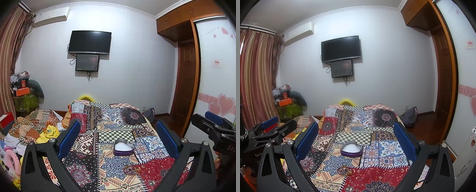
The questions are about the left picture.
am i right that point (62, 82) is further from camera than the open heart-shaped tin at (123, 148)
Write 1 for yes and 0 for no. 1
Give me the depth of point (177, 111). approx. 1.89 m
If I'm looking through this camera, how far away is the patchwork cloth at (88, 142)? approx. 0.41 m
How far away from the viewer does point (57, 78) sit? approx. 1.36 m
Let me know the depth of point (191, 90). approx. 1.51 m
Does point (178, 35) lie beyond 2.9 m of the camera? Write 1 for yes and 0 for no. 0
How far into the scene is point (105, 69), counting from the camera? approx. 1.57 m
